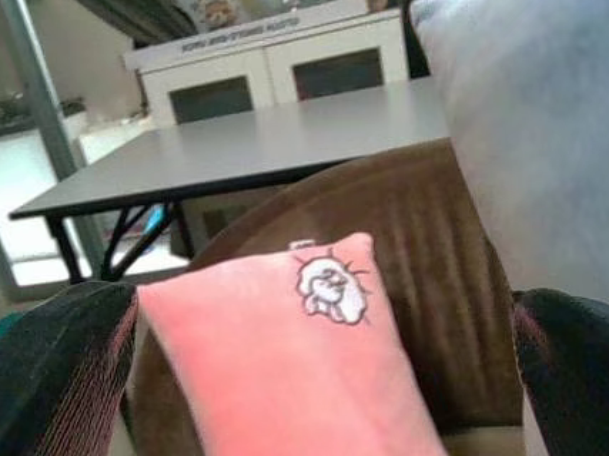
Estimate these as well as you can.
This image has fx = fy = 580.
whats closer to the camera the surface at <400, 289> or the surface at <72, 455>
the surface at <72, 455>

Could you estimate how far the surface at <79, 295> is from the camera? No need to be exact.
about 9 centimetres

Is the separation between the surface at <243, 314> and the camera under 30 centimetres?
no

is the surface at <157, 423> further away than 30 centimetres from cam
yes

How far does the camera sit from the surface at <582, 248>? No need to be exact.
about 22 centimetres

